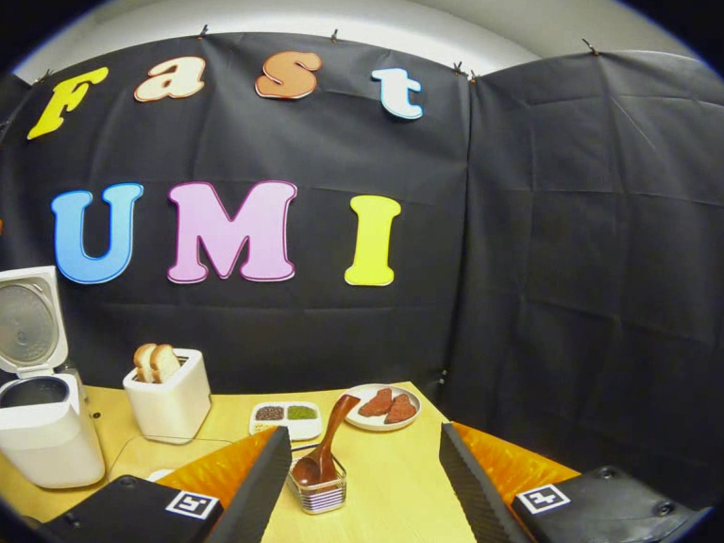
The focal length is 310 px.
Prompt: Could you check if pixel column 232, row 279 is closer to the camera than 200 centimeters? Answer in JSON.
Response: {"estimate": true}

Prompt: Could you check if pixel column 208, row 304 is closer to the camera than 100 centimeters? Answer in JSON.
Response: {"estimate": true}

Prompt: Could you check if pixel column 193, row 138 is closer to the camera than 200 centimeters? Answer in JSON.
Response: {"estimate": true}

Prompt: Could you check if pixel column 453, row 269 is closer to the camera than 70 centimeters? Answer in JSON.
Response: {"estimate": false}

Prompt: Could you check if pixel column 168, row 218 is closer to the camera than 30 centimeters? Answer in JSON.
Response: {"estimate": false}

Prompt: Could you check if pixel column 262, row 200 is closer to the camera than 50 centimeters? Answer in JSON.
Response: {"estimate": false}

